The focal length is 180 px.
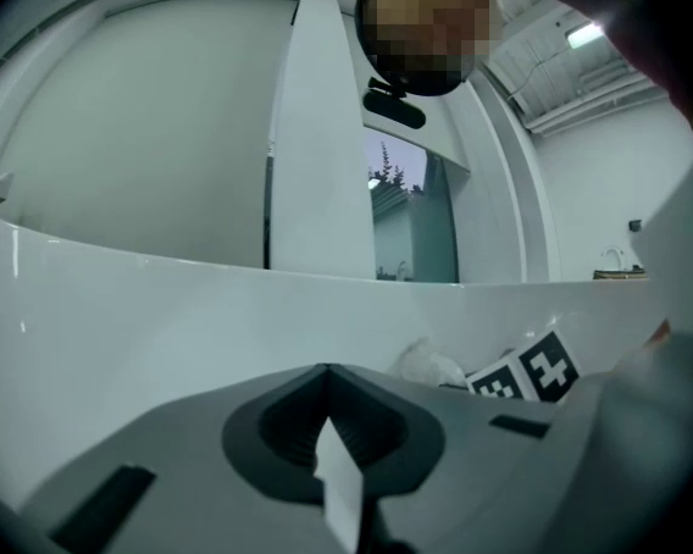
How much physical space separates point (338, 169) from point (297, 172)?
0.292ft

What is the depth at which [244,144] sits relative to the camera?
416 millimetres

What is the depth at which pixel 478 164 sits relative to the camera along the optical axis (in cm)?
81.6

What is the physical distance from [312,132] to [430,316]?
0.449 m

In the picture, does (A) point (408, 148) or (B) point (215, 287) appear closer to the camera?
(B) point (215, 287)

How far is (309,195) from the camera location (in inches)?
12.61

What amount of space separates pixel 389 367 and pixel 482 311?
0.269 metres

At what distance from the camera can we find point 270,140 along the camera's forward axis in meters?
0.453

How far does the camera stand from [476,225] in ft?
2.945

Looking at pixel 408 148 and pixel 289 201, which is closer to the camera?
pixel 289 201

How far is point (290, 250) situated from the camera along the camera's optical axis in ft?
0.998

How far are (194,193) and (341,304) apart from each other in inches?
18.33

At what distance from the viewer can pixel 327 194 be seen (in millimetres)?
336

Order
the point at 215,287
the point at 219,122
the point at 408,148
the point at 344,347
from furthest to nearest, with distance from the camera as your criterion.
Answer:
the point at 408,148 > the point at 219,122 > the point at 344,347 > the point at 215,287

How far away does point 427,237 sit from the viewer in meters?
0.980

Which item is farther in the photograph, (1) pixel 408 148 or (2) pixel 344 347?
(1) pixel 408 148

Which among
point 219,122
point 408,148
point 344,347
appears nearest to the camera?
point 344,347

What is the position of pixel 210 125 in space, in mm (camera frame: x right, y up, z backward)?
(-392, 452, -362)

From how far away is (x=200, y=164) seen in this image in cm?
36.0

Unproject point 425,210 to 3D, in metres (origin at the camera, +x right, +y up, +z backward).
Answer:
(0.449, 0.374, -0.976)

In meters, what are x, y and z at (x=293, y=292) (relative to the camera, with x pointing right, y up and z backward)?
(-0.072, -0.021, -0.244)

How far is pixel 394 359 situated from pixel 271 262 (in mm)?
270

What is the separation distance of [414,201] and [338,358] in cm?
94.5
